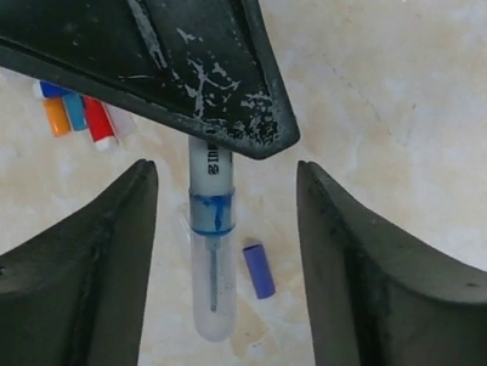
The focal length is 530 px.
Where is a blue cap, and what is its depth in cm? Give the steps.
Pixel: (254, 254)
Edge pixels: (252, 244), (267, 297)
Size in pixels = √((267 − 252)² + (297 − 244)²) = 55 px
Physical size ≈ 3.2 cm
Depth = focal length × physical size / size in pixels = 530 × 3.2 / 55 = 30.8 cm
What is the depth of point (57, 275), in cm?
7.1
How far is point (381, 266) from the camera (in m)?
0.08
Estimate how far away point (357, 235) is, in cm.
9.2
